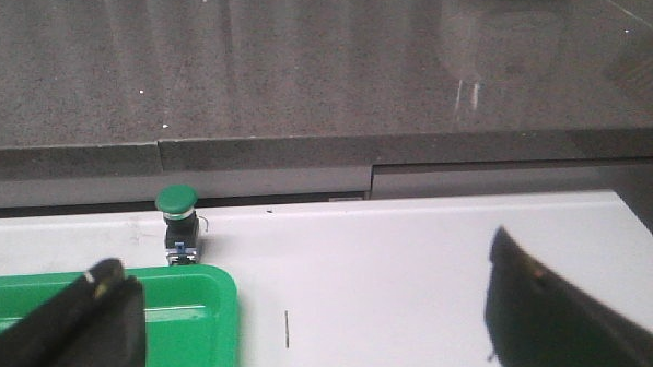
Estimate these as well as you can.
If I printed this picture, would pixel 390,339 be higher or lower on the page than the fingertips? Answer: lower
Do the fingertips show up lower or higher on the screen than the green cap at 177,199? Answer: lower
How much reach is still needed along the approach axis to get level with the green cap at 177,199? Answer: 14.1 inches
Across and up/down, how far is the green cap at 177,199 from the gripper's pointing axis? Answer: left: 4.7 inches, down: 6.1 inches
